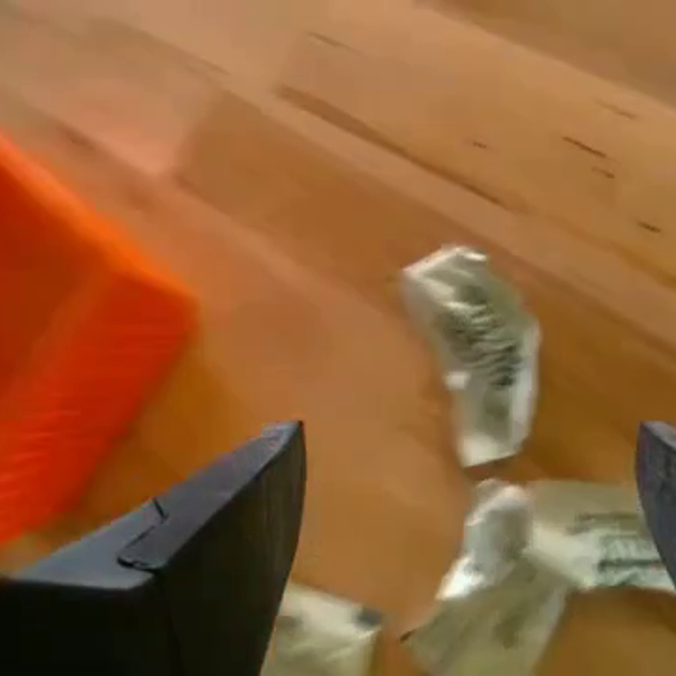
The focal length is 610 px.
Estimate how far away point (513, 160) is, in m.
0.180
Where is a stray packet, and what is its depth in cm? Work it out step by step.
Position in the image: (479, 327)
Endpoints: (448, 246), (519, 448)
Size in pixels = sqrt((519 - 448)^2 + (448 - 246)^2) = 214 px
Real size: about 6.2 cm
Distance = focal length * real size / size in pixels = 610 * 6.2 / 214 = 17.7 cm
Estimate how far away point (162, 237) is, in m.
0.213
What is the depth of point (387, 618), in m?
0.175
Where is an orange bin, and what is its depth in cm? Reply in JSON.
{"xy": [0, 327], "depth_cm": 22.7}
